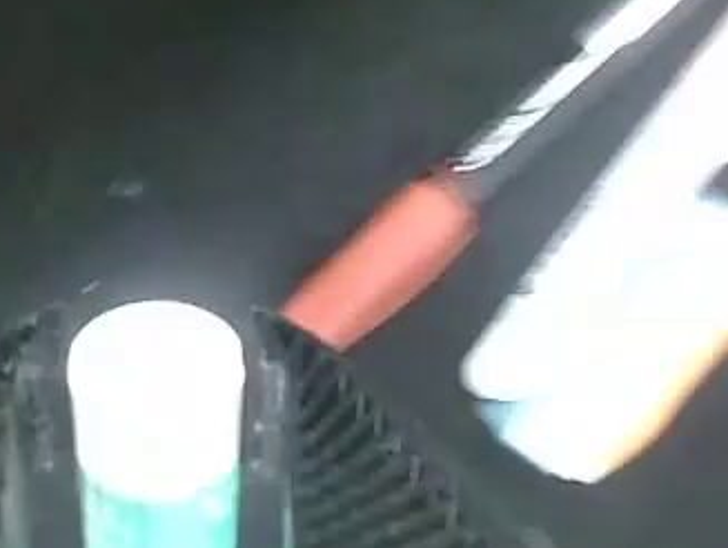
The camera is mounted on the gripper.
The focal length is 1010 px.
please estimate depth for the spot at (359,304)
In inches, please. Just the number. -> 8.0
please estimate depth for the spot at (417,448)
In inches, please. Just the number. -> 4.1
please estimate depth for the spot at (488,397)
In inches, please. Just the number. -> 8.6
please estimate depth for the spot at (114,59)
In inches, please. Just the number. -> 7.2
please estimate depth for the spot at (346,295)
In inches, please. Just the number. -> 7.9
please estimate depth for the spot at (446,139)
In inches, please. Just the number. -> 8.1
